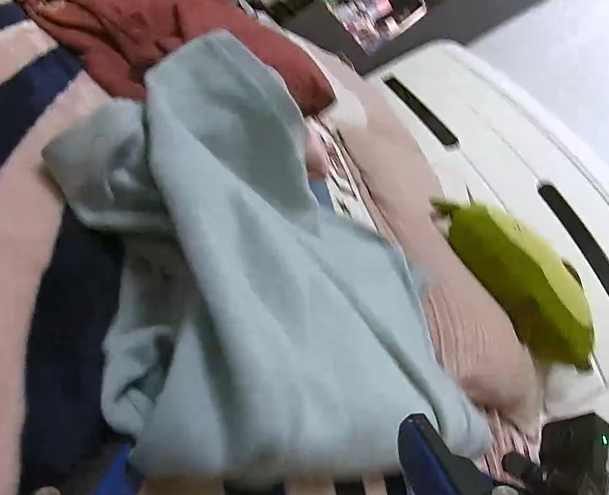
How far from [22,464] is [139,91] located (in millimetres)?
232

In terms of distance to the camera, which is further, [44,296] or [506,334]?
[506,334]

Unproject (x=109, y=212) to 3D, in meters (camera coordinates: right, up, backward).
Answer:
(-0.077, 0.016, -0.139)

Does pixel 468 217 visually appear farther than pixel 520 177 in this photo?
No

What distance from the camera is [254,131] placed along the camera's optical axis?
0.660ft

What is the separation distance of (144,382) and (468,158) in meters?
1.144

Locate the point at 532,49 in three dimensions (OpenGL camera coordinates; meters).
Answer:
(0.978, 0.900, -1.263)

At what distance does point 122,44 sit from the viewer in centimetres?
22.8

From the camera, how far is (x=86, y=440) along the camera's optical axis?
87 millimetres

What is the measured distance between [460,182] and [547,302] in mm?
544

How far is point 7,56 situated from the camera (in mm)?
151

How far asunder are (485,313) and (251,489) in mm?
466

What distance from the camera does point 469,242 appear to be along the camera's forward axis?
24.64 inches

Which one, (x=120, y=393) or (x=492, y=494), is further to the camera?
(x=120, y=393)

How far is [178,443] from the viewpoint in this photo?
8.7cm

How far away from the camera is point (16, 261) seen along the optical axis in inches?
4.00

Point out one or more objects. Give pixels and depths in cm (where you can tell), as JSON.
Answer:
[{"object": "green plush toy", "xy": [521, 282], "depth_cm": 55.7}, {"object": "light blue garment", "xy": [267, 294]}, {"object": "maroon garment", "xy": [168, 26], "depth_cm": 23.6}]

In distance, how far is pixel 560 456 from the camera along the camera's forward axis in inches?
10.53
